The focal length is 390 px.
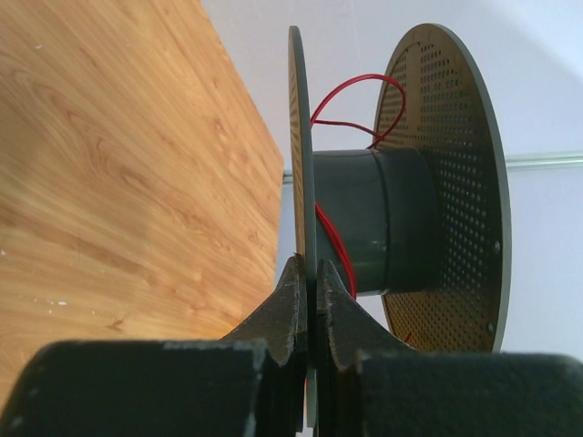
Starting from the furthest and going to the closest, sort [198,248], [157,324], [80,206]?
[198,248] > [157,324] > [80,206]

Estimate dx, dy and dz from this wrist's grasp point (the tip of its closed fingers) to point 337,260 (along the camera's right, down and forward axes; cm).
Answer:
(1.3, 0.1, 3.1)

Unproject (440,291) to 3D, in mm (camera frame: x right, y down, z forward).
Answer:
(66, 32, 169)

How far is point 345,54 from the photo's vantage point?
0.711m

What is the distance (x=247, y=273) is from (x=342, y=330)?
703 mm

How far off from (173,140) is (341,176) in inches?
15.65

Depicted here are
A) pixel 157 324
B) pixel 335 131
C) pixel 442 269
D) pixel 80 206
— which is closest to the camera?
pixel 442 269

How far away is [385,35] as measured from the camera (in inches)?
26.26

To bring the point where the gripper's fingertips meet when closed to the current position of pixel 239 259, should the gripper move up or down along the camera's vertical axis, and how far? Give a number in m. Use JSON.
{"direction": "down", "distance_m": 0.058}

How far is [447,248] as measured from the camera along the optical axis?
0.165m

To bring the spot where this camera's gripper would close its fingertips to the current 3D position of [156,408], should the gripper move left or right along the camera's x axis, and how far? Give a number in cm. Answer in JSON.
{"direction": "left", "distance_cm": 1.9}

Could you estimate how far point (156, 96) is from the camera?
1.655 ft

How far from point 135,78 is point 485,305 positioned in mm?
456

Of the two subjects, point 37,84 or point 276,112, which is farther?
point 276,112

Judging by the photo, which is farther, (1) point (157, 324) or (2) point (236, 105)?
(2) point (236, 105)

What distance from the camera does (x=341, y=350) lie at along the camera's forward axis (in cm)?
6.9

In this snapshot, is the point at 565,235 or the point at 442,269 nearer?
the point at 442,269

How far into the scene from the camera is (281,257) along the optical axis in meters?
1.028

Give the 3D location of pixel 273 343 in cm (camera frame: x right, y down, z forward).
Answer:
(-0.3, 2.4, 7.4)

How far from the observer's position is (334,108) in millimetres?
853

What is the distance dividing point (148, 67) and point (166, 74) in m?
0.040

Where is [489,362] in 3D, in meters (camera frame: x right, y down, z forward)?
(0.017, 0.012, 0.032)

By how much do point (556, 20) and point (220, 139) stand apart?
58.5cm

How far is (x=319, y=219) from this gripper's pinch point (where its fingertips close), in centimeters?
3.7

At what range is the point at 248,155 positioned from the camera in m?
0.802

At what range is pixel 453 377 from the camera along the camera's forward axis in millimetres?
31

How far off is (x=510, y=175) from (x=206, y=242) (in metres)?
0.767
